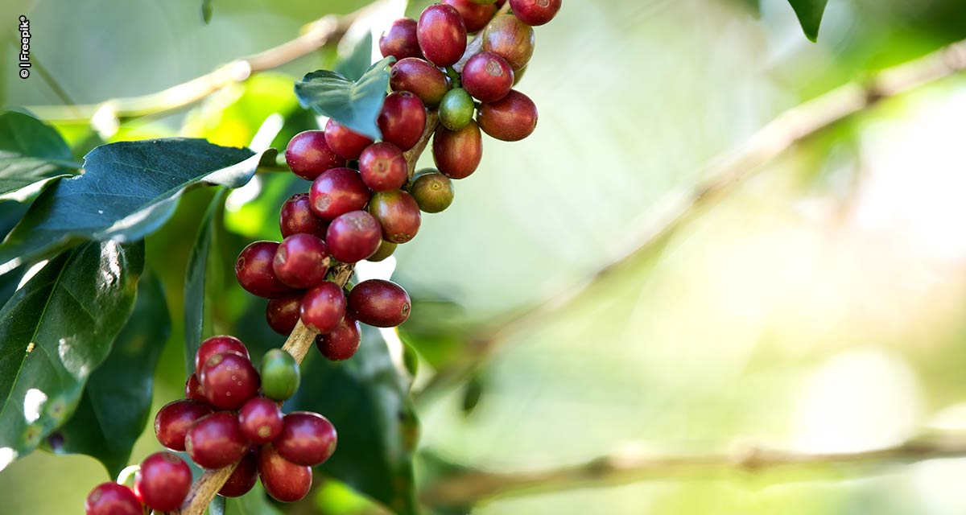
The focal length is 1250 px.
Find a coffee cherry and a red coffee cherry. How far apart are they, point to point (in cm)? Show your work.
Coffee cherry: pixel (380, 303), depth ≈ 29.2 cm
Red coffee cherry: pixel (311, 154), depth ≈ 29.6 cm
Offset in the image plane ≈ 3.9 cm
Depth offset = 29.6 − 29.2 = 0.4 cm
Distance = √(offset in the image plane² + depth offset²) = √(3.9² + 0.4²) = 3.9 cm
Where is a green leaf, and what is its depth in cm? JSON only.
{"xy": [120, 386], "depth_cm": 36.2}
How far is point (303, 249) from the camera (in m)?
0.279
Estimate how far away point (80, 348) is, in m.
0.297
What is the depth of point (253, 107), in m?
0.435
